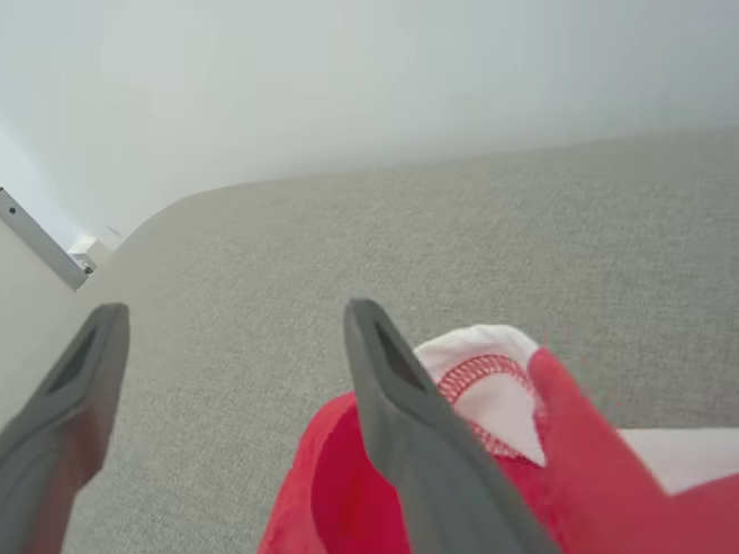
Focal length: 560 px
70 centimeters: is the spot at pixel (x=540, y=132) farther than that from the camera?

no

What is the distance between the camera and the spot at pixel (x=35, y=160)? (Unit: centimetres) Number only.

91.2

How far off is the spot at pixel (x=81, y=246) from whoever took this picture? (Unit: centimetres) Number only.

106.7

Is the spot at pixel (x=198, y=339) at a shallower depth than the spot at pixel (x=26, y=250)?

yes

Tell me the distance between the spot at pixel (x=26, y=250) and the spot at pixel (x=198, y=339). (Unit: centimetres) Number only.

85.0

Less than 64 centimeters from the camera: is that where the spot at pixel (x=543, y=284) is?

yes

